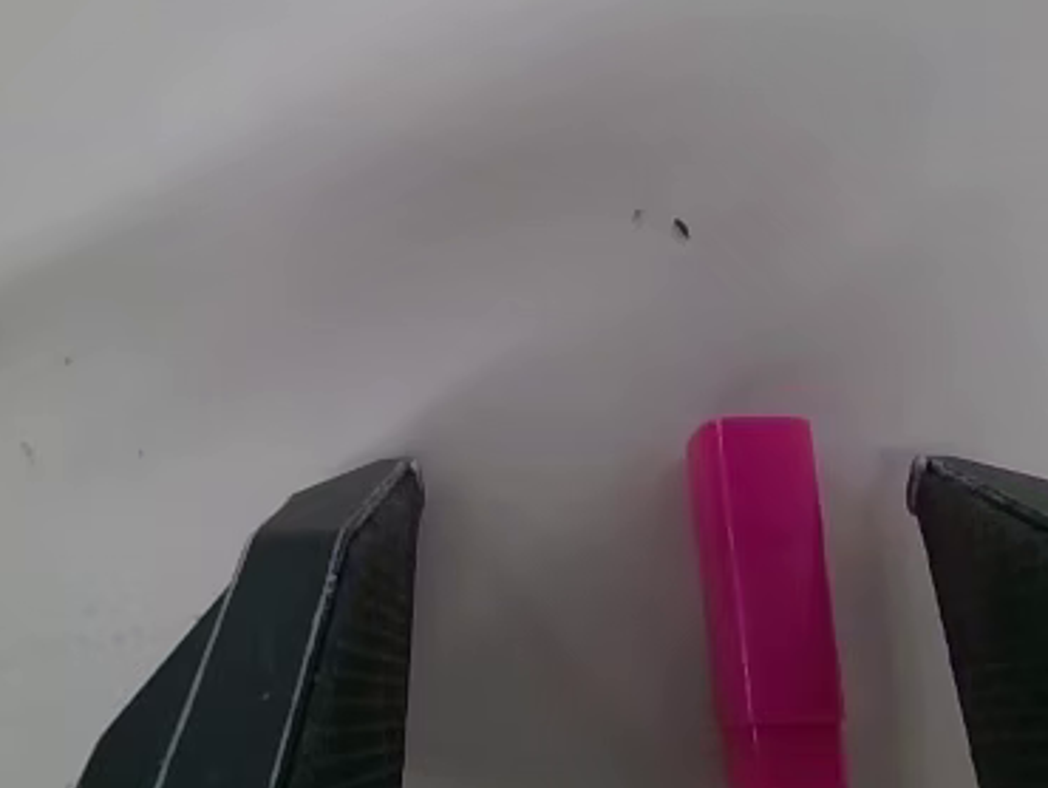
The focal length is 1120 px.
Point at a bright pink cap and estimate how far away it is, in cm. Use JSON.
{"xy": [774, 650], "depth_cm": 9.7}
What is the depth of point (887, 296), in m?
0.121
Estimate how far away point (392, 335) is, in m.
0.114
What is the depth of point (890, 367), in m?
0.117
